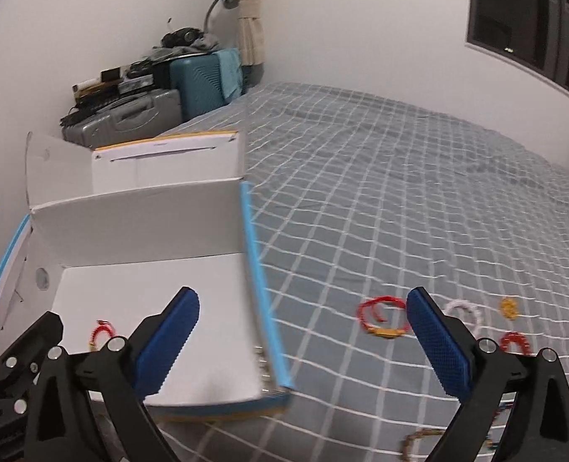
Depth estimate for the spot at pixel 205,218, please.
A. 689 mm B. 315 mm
B. 315 mm

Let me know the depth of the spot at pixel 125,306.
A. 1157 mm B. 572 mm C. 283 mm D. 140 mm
C. 283 mm

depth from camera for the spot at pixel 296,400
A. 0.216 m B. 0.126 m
A. 0.216 m

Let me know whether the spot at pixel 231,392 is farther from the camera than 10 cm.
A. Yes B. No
A. Yes

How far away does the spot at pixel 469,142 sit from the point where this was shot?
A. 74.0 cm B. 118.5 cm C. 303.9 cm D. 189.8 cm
A. 74.0 cm

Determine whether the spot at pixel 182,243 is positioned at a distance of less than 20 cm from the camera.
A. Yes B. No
B. No

